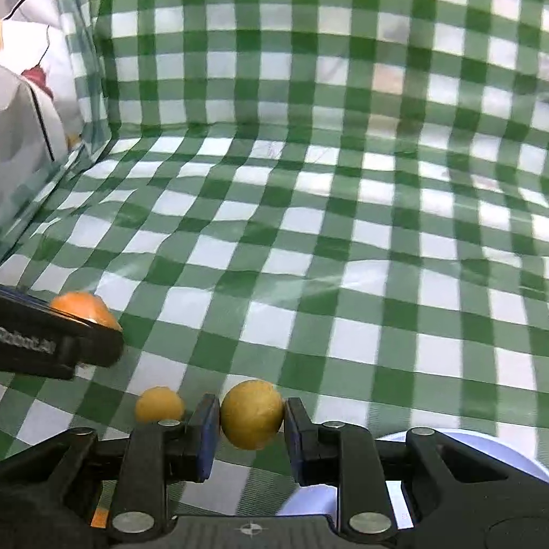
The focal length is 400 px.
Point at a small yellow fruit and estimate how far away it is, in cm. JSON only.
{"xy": [251, 411], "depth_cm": 12.3}
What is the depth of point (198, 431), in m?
0.10
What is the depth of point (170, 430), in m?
0.09
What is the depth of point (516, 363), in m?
0.22
